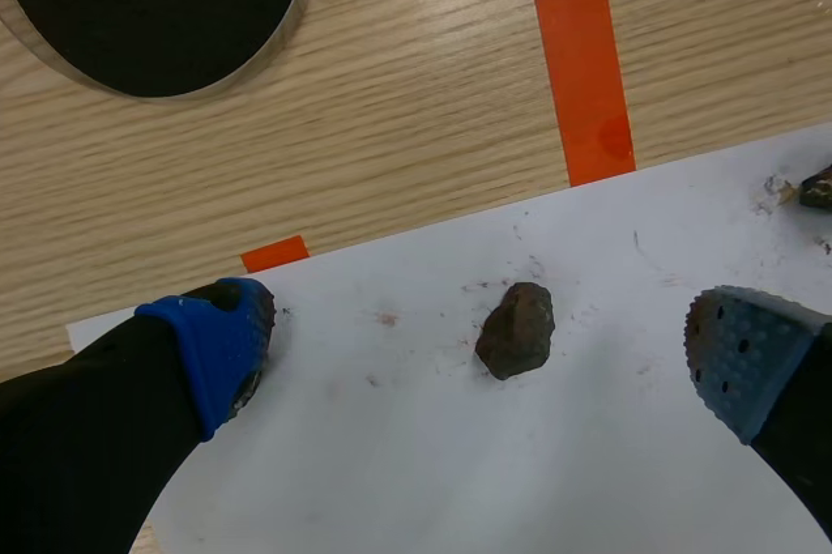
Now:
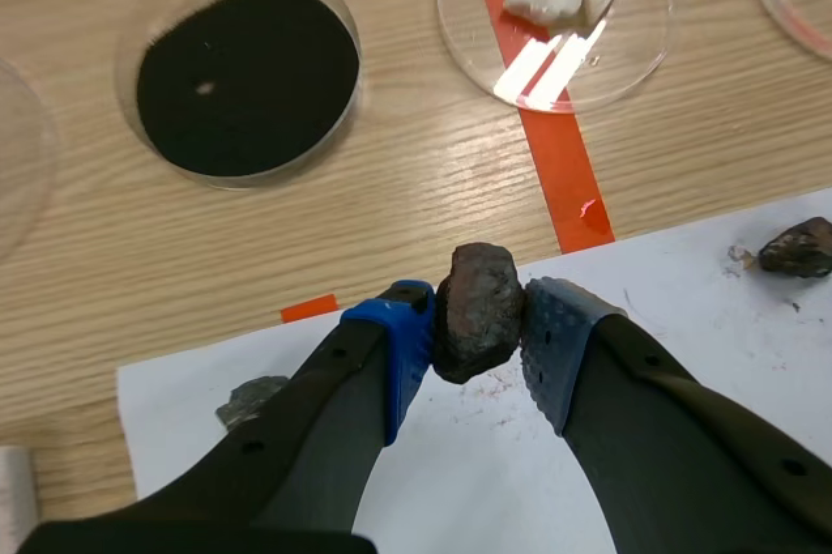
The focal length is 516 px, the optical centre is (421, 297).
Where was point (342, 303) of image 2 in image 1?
[309, 247]
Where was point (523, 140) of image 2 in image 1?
[534, 28]
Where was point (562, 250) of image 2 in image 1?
[570, 181]
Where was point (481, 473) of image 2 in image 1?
[465, 418]
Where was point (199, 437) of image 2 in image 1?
hidden
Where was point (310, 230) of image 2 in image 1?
[265, 157]
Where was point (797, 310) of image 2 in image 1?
[828, 252]
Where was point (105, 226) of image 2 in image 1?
[9, 153]
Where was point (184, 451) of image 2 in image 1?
hidden
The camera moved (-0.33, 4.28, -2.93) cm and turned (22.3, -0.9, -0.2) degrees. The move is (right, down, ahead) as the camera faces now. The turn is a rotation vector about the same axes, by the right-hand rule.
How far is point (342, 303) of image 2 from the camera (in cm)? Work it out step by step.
Match in image 1: (309, 247)
Lens distortion: small
Without the rotation = (309, 247) rotated by (-22.3, 0.9, 0.2) degrees = (313, 452)
Disparity in y = 452 - 303 = 149 px
Pixels from centre = 452 - 297 = 155 px
Depth = (focal length * move down - pixels from centre * move ahead) / disparity = (516 * 4.28 - 155 * (-2.93)) / 149 = (2208.48 - (-454.15)) / 149 = 2662.63 / 149 = 17.9 cm
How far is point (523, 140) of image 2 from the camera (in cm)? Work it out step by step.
Match in image 1: (534, 28)
Lens distortion: small
Without the rotation = (534, 28) rotated by (-22.3, 0.9, 0.2) degrees = (530, 250)
Disparity in y = 250 - 140 = 110 px
Pixels from centre = 250 - 297 = -47 px
Depth = (focal length * move down - pixels from centre * move ahead) / disparity = (516 * 4.28 - (-47) * (-2.93)) / 110 = (2208.48 - 137.71) / 110 = 2070.77 / 110 = 18.8 cm
